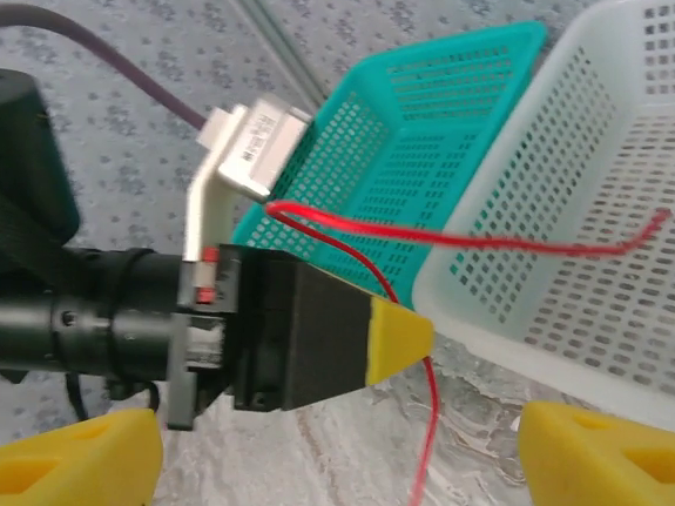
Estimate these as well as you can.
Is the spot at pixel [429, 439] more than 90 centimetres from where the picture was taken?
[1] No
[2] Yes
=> 1
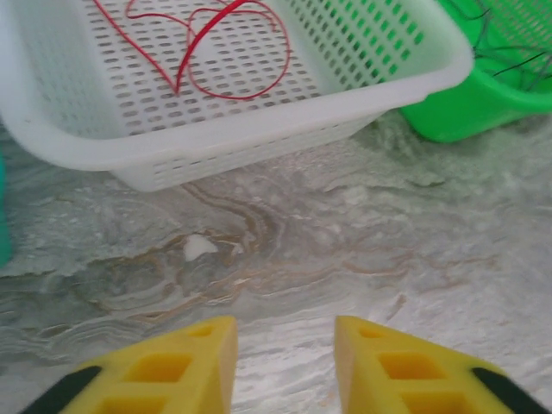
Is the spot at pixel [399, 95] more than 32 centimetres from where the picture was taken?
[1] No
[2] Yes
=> 1
